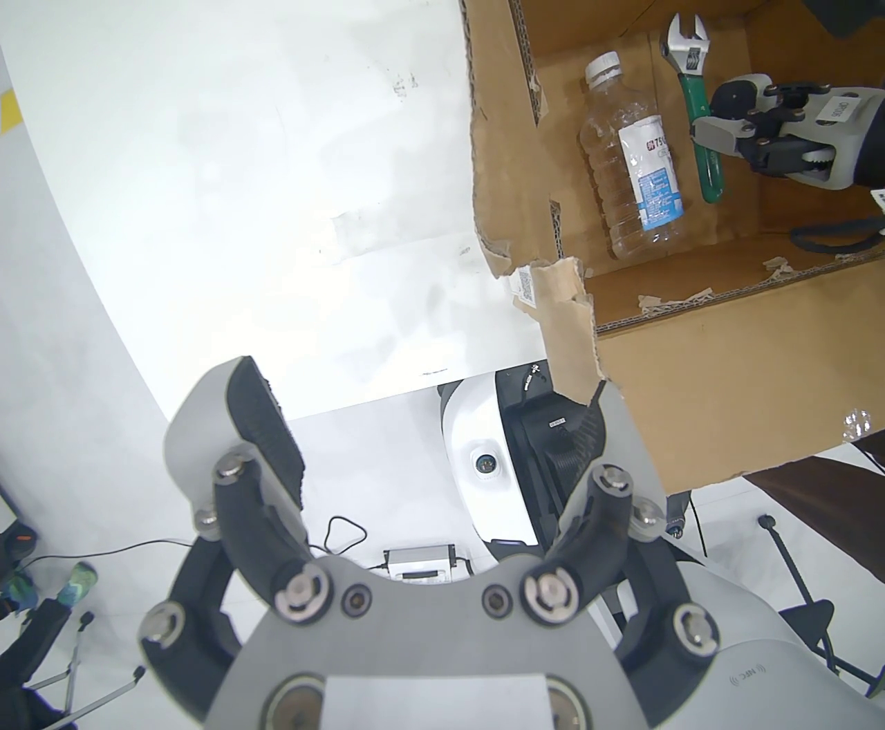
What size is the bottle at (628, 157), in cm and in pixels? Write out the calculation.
Actual span ≈ 17.7 cm
Edge pixels: (598, 57), (656, 248)
Span in pixels = √((656 - 598)² + (248 - 57)²) = 200 px
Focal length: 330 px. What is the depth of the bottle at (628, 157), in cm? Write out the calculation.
Distance = focal length × actual span / span in pixels = 330 × 17.7 / 200 = 29.2 cm
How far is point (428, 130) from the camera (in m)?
0.323
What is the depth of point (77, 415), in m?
1.110
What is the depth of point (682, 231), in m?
0.353
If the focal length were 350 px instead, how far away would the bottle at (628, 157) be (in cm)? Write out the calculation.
Distance = focal length × actual span / span in pixels = 350 × 17.7 / 200 = 31.0 cm
